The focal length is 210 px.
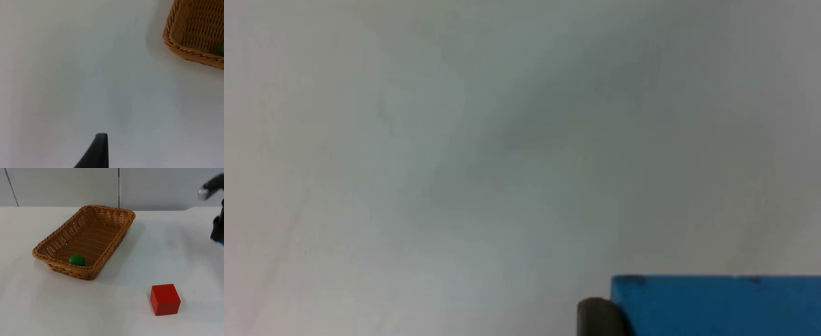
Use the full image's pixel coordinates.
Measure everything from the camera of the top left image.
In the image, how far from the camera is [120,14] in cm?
42.4

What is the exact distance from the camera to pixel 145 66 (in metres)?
0.393

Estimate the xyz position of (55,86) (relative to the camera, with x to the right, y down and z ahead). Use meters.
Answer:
(-0.106, -0.002, 0.395)

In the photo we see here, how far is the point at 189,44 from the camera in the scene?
1.265ft

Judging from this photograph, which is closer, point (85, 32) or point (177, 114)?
point (177, 114)

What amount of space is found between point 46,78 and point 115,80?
5.04 inches

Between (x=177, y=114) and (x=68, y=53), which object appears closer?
(x=177, y=114)

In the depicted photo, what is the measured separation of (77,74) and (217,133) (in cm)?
26.0

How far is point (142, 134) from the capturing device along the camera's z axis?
1.188 ft

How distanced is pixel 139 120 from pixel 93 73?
11.9 centimetres

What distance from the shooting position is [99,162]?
0.087m

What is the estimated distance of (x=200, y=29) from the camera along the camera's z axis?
15.34 inches

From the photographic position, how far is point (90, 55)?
40.6 cm

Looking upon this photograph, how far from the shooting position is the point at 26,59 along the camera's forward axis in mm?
413

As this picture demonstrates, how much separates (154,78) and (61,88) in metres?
0.169

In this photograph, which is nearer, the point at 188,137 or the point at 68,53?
the point at 188,137

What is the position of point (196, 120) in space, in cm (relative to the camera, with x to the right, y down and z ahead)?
(13.8, 5.5, 36.1)
